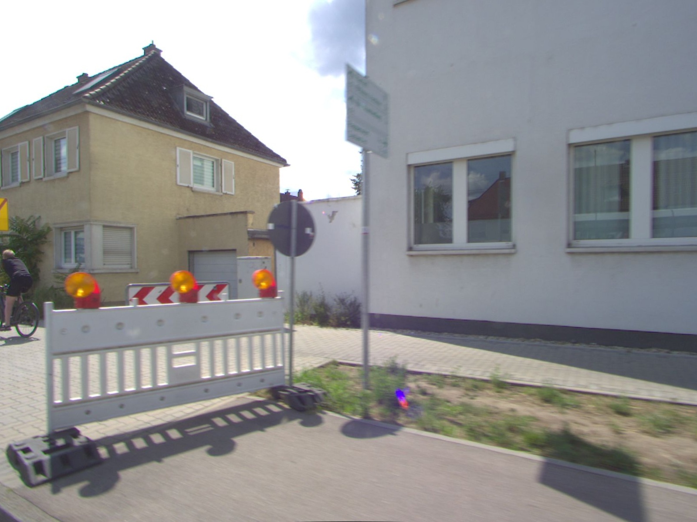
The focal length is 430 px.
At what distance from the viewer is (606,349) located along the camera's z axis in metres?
6.43

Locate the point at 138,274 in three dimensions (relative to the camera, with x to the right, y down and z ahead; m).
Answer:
(-7.01, 0.45, 14.23)

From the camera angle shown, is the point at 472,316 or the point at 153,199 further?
the point at 153,199

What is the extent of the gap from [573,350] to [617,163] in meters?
2.99

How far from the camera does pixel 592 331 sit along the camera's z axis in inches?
262

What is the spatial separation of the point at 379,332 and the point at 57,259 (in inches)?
467

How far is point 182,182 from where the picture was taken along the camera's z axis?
15.7 metres

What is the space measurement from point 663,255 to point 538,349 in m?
2.20

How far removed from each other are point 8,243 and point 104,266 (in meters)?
3.78

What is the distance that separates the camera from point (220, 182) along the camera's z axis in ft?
56.9

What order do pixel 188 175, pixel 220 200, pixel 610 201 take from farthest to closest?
pixel 220 200, pixel 188 175, pixel 610 201

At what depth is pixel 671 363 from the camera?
5.56 metres

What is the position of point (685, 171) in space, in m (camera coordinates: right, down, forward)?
(5.08, -1.30, 6.48)

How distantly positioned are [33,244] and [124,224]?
11.0 feet

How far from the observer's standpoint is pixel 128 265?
14.1 meters

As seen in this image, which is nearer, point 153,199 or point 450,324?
point 450,324

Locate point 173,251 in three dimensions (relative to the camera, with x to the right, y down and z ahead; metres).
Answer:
(-6.31, -0.32, 15.38)

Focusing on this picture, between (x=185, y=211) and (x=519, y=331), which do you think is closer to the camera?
(x=519, y=331)

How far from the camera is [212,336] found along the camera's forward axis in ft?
13.6

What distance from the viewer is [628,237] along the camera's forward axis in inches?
258

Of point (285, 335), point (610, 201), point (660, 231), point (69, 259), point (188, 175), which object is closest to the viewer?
point (285, 335)

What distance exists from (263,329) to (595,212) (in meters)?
5.75

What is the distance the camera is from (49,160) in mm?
14299
